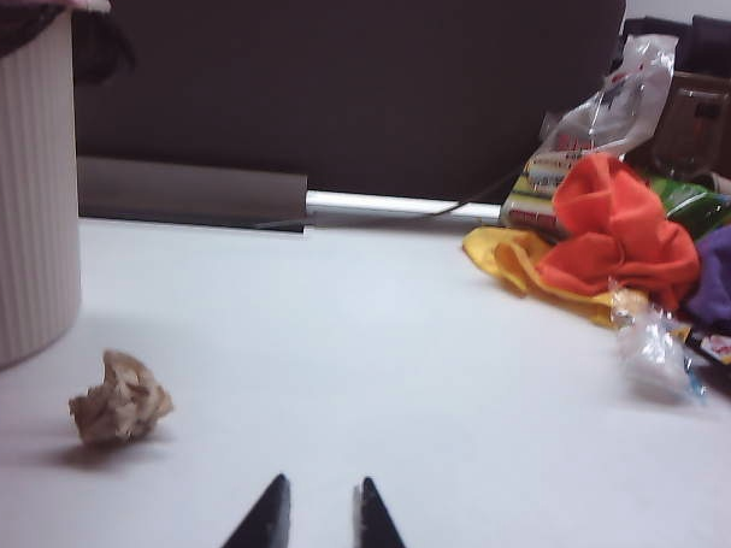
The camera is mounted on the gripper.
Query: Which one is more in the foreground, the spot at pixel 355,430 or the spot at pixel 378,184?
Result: The spot at pixel 355,430
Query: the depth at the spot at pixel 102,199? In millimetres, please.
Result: About 760 millimetres
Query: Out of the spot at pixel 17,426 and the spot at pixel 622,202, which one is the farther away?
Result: The spot at pixel 622,202
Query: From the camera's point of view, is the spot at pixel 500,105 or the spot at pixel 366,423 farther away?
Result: The spot at pixel 500,105
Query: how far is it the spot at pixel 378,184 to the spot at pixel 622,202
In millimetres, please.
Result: About 348 millimetres
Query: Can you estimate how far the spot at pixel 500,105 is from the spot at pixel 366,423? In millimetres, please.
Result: About 575 millimetres
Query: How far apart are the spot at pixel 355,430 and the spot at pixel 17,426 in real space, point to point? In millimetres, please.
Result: About 218 millimetres
